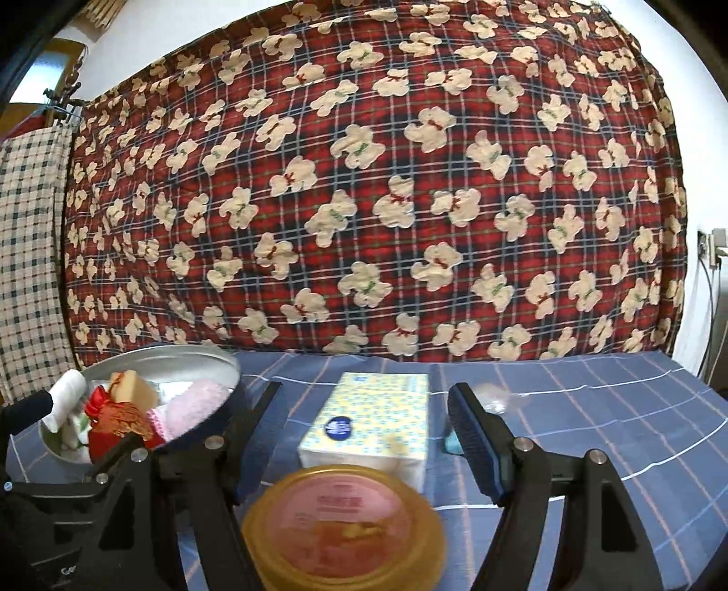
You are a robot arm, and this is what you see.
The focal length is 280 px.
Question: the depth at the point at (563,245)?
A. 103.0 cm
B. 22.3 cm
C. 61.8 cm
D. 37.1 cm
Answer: D

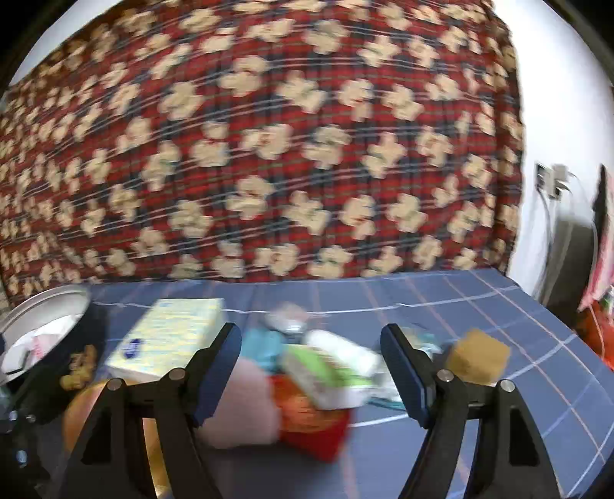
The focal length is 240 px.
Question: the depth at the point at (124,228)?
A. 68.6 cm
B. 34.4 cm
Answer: B

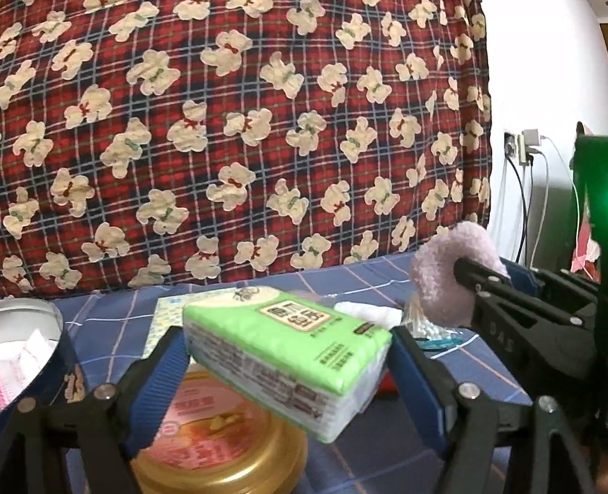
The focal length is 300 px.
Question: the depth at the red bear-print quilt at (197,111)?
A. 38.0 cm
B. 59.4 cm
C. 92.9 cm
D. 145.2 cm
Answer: A

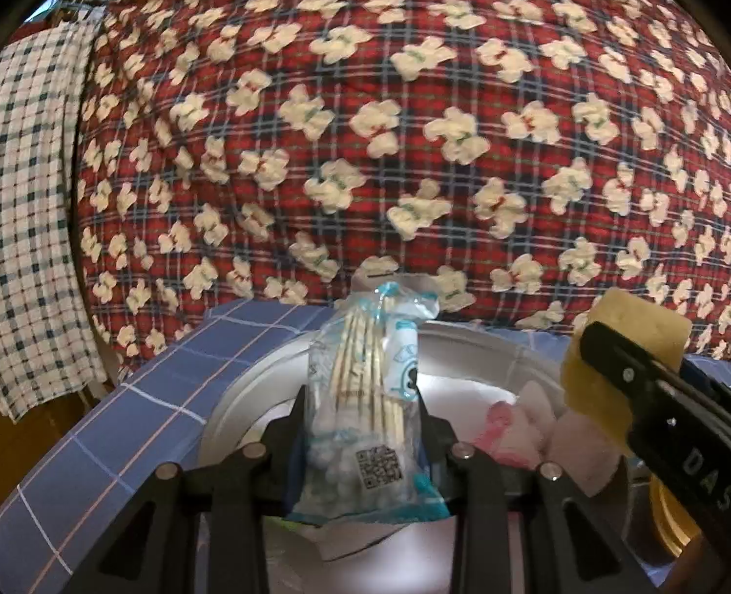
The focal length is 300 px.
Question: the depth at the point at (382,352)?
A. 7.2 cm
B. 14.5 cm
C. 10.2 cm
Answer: C

